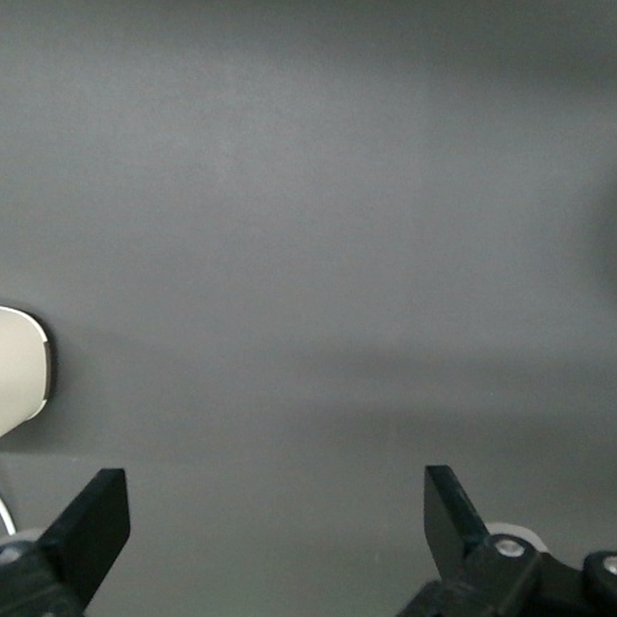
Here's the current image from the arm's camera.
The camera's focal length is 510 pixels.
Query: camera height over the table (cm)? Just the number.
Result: 56.4
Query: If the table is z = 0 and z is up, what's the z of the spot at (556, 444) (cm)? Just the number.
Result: 0.0
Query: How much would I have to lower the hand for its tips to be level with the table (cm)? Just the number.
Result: 41.3
